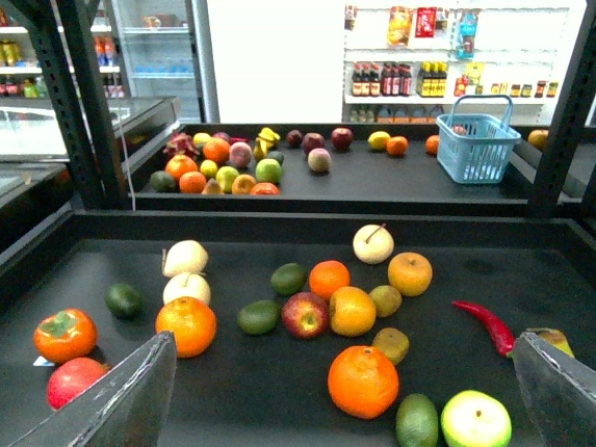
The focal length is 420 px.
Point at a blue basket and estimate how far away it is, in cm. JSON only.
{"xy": [476, 147], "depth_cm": 125.6}
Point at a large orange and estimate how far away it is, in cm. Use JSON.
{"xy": [362, 380], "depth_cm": 54.5}
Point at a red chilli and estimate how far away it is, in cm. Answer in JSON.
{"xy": [487, 323], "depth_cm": 71.6}
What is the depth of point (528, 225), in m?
0.945
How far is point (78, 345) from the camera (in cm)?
64.5
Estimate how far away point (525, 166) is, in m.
1.280
